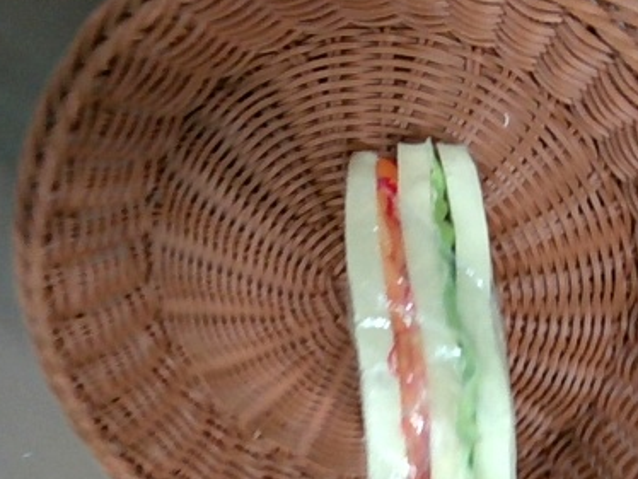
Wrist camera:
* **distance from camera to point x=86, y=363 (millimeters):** 305
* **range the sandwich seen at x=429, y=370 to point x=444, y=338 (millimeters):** 12
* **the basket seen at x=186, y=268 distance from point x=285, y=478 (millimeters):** 119
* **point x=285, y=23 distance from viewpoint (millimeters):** 260
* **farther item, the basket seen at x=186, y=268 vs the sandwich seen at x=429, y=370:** basket
